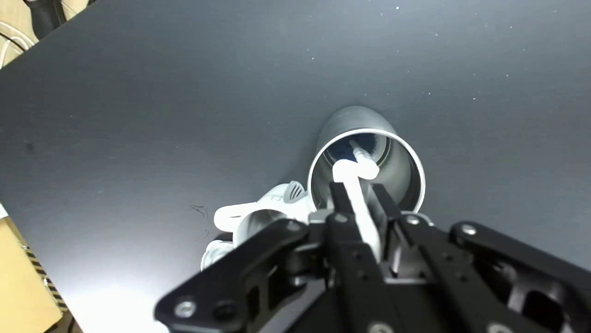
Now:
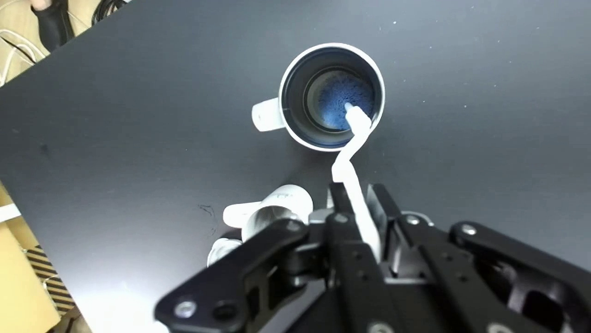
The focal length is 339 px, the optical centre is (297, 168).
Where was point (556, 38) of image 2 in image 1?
[575, 24]
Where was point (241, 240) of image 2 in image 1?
[233, 243]
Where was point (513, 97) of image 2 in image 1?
[526, 89]
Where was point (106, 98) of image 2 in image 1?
[91, 93]
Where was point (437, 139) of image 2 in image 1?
[444, 135]
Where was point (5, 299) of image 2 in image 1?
[5, 296]
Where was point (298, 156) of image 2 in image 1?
[294, 155]
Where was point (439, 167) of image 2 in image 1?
[445, 165]
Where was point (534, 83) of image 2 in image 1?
[550, 73]
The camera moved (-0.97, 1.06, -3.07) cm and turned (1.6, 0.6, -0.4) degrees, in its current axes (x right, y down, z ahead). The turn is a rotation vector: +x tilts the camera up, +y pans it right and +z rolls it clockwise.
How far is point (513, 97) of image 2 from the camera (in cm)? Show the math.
Same point in image 1: (526, 89)
Lens distortion: small
Corrected for the turn = (526, 89) rotated by (-1.6, -0.6, 0.4) degrees = (520, 101)
Parallax in x = 520 - 513 = 7 px, too small to triangulate
Estimated depth ~ 46.4 cm
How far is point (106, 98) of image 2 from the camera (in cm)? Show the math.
Same point in image 1: (91, 93)
Lens distortion: small
Corrected for the turn = (91, 93) rotated by (-1.6, -0.6, 0.4) degrees = (88, 101)
Parallax in x = 88 - 106 = -18 px
Pixels from centre = 88 - 297 = -209 px
Depth = (focal length * move right - pixels from centre * move ahead) / parallax = (339 * (-0.97) - (-209) * (-3.07)) / (-18) = (-328.83 - 641.63) / (-18) = -970.46 / (-18) = 53.9 cm
